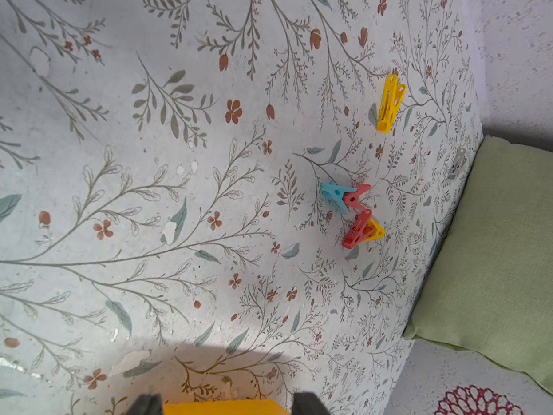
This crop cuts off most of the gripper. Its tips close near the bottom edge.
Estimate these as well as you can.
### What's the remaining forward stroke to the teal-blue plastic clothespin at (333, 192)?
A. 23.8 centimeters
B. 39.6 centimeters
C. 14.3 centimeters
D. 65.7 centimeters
A

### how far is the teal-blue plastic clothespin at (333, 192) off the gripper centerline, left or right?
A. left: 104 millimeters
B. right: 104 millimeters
B

